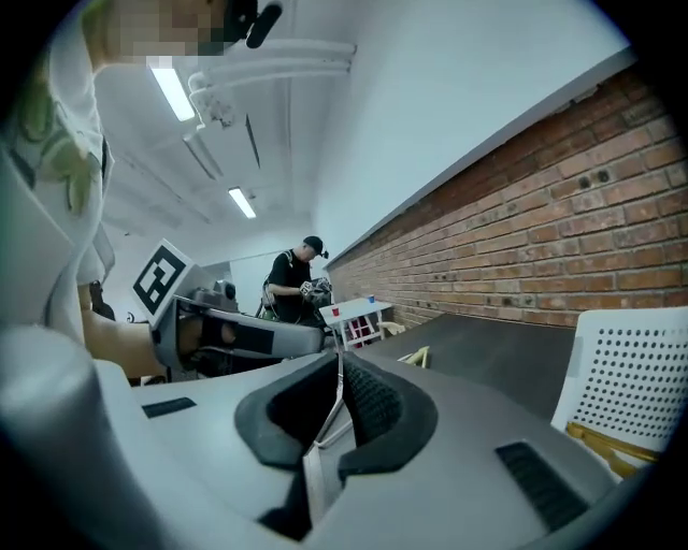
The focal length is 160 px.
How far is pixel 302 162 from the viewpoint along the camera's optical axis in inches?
97.58

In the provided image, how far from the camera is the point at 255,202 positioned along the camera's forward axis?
3449mm

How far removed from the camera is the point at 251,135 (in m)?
1.386

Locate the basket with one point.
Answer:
[629, 370]

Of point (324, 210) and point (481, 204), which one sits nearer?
point (481, 204)

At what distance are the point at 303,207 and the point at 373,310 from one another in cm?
377.2

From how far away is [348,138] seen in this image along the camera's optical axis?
124.8 cm

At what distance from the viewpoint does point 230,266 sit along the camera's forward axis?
153.40 inches

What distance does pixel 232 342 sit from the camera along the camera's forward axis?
0.386 feet

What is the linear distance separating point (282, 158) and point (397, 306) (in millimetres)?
2793

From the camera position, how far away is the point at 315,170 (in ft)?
8.978

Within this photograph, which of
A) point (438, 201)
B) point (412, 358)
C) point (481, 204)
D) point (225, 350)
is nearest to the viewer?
point (225, 350)

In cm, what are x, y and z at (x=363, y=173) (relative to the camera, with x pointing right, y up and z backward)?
(18.4, 79.2, -118.4)

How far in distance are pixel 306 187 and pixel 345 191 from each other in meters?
2.040

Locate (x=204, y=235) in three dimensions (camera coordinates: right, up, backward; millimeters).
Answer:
(-3751, 1001, -3673)

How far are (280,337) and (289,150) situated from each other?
2883 millimetres

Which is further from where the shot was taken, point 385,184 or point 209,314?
point 385,184

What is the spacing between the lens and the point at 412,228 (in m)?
1.003
